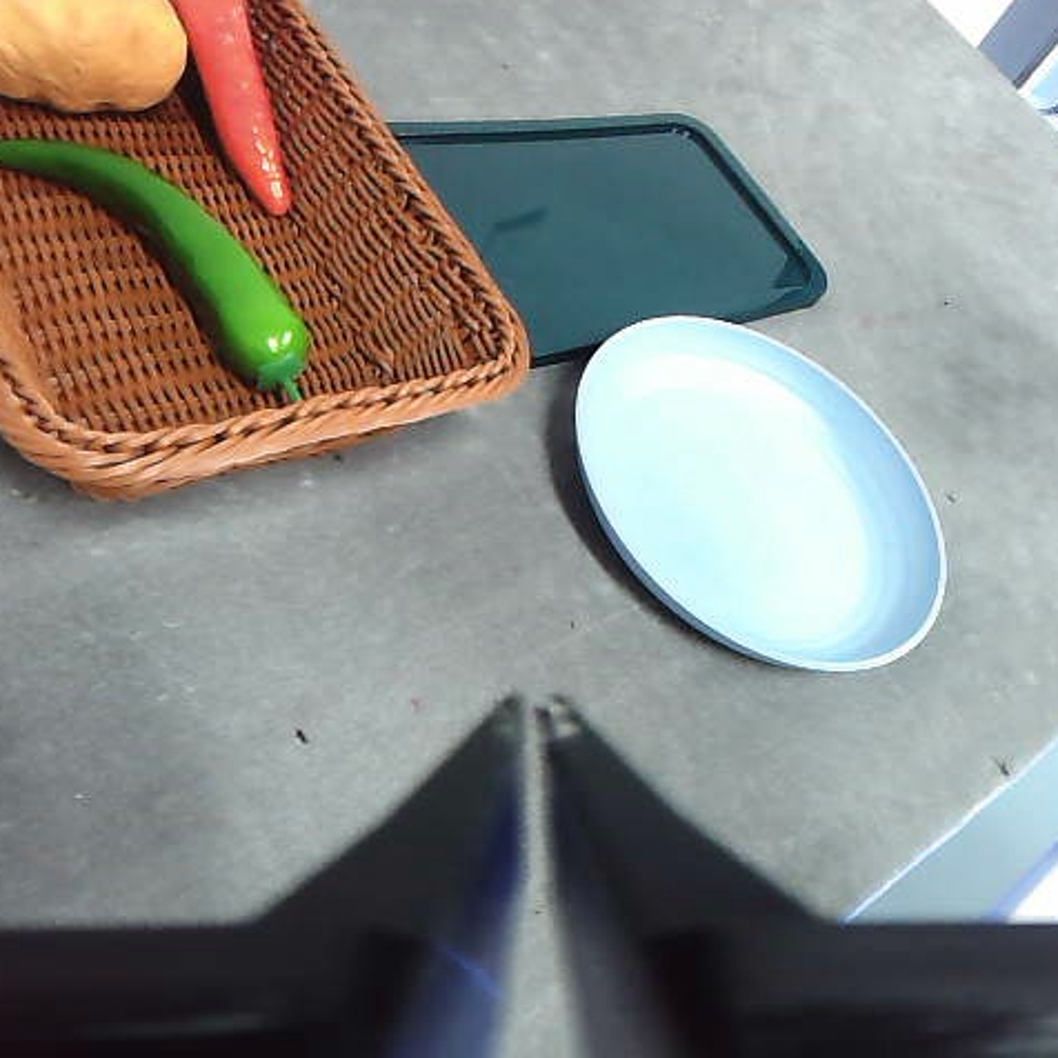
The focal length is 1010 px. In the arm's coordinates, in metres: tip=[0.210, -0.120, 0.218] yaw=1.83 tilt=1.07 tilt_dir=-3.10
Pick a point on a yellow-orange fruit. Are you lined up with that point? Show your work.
Yellow-orange fruit: at (63, 45)
Going straight down, the gripper lands at: (273, 1052)
Offset right in the image ≈ -0.145 m
Offset up in the image ≈ 0.335 m
Image right, in the arm's axes = (cos(yaw), sin(yaw)) = (cos(1.83), sin(1.83)) = (-0.256, 0.967)
Image up, in the arm's axes = (-sin(yaw), cos(yaw)) = (-0.967, -0.256)
Move = offset right × image right + offset up × image up = -0.145 × (-0.256, 0.967) + 0.335 × (-0.967, -0.256) = (-0.287, -0.226) m
Target = tip + move = (0.210, -0.120) + (-0.287, -0.226) = (-0.077, -0.346) m
Length of the move = √((-0.287)² + (-0.226)²) = 0.365 m
Lined up (within 0.02 m)? 0.365 ≥ 0.02, so no
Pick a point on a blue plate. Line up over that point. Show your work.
Blue plate: at (761, 492)
Going straight down, the gripper lands at: (273, 1052)
Offset right in the image ≈ 0.198 m
Offset up in the image ≈ 0.260 m
Image right, in the arm's axes = (cos(yaw), sin(yaw)) = (cos(1.83), sin(1.83)) = (-0.256, 0.967)
Image up, in the arm's axes = (-sin(yaw), cos(yaw)) = (-0.967, -0.256)
Move = offset right × image right + offset up × image up = 0.198 × (-0.256, 0.967) + 0.260 × (-0.967, -0.256) = (-0.302, 0.125) m
Target = tip + move = (0.210, -0.120) + (-0.302, 0.125) = (-0.092, 0.005) m
Length of the move = √((-0.302)² + 0.125²) = 0.327 m
Lined up already (within 0.02 m)? 0.327 ≥ 0.02, so no
